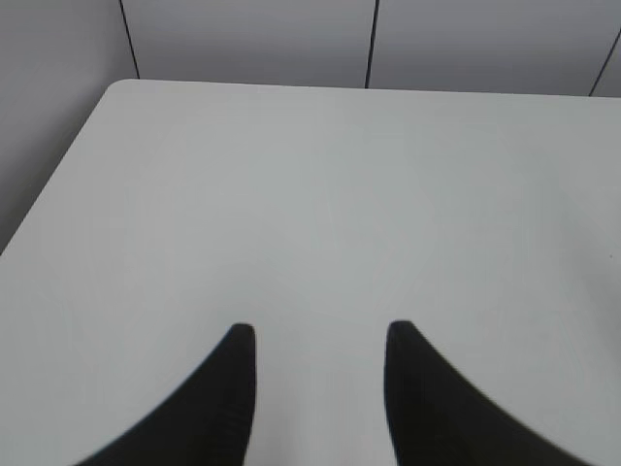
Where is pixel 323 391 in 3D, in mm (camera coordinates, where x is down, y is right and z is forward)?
(112, 7, 310)

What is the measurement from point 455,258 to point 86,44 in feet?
1.535

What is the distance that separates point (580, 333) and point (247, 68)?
1.647 feet

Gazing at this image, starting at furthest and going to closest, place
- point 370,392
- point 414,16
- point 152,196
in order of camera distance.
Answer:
point 414,16 → point 152,196 → point 370,392

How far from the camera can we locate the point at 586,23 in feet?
1.985

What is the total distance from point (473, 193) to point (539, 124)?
170mm

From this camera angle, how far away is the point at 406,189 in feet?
1.521

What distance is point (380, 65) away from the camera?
2.115 feet

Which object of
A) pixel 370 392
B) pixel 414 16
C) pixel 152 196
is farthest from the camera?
pixel 414 16

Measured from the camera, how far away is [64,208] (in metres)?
0.423

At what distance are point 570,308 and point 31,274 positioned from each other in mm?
414

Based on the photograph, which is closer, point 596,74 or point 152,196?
point 152,196

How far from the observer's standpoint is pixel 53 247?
0.389 meters

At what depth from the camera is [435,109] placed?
22.81 inches

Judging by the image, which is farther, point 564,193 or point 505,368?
point 564,193

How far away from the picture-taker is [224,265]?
1.258 feet

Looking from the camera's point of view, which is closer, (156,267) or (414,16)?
(156,267)

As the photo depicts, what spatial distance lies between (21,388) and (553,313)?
0.373 metres

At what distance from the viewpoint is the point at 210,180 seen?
0.461 m

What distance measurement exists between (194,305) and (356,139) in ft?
0.871

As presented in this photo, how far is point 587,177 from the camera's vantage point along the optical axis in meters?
0.492

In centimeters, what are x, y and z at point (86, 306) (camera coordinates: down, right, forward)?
(6.3, -16.5, 34.9)

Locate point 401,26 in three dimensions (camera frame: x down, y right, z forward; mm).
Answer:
(-246, 112, 610)
